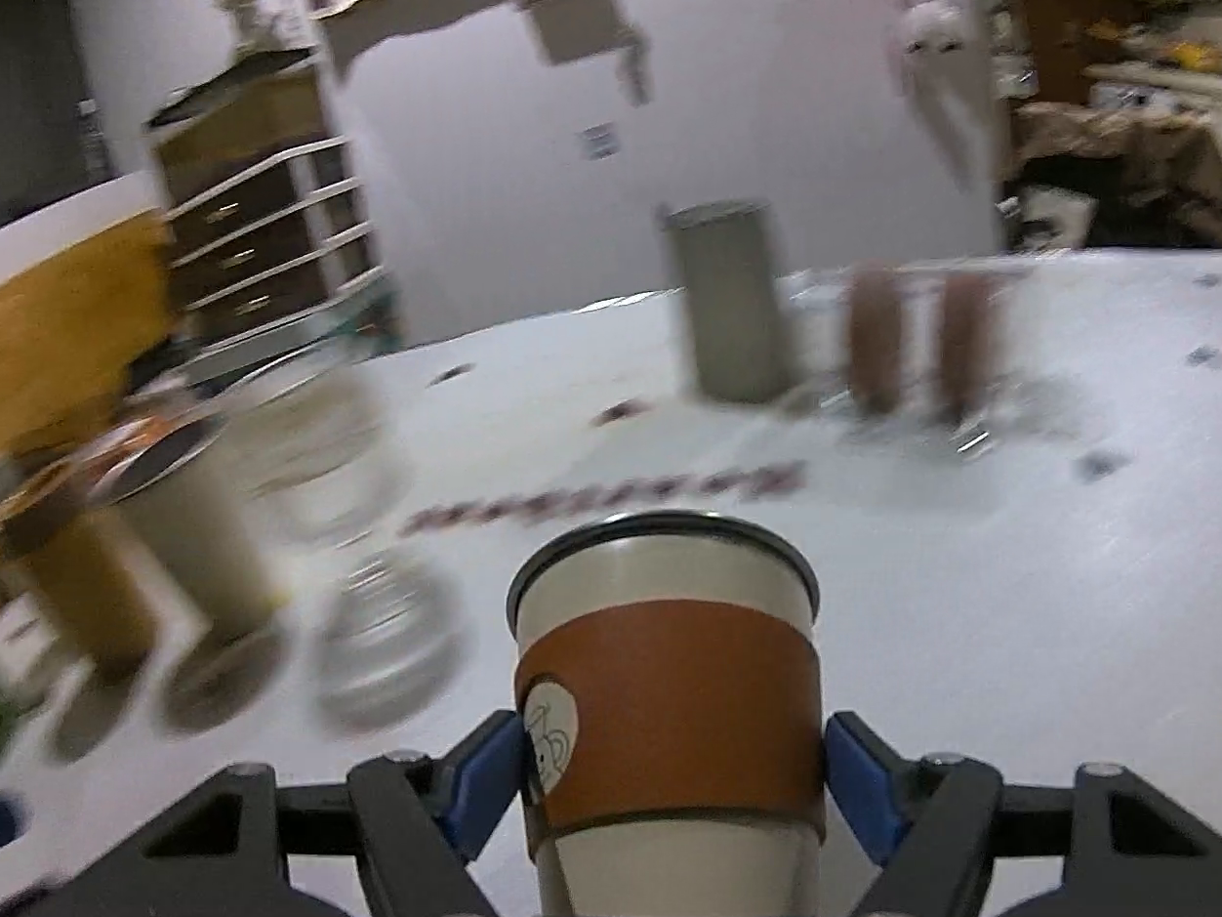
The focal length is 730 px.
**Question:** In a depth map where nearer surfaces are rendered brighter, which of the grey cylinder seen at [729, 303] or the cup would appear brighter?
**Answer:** The cup.

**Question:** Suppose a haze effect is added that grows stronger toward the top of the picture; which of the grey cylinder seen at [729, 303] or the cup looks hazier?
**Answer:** The grey cylinder.

